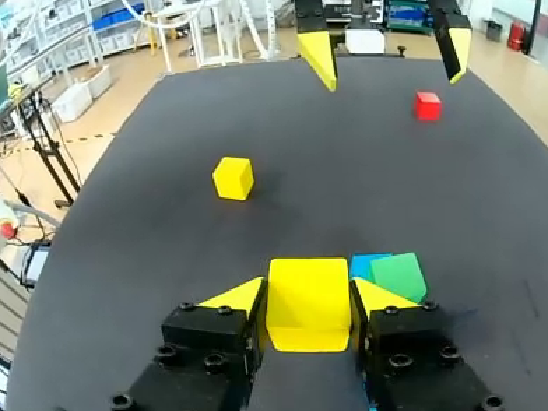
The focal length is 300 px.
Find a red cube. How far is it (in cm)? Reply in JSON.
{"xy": [427, 106], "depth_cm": 39.1}
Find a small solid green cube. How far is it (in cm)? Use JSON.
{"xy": [396, 274], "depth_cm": 16.5}
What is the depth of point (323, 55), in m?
0.175
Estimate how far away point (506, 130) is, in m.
0.388
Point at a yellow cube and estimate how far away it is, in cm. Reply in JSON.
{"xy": [234, 178], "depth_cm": 27.7}
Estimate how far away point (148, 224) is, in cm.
26.7
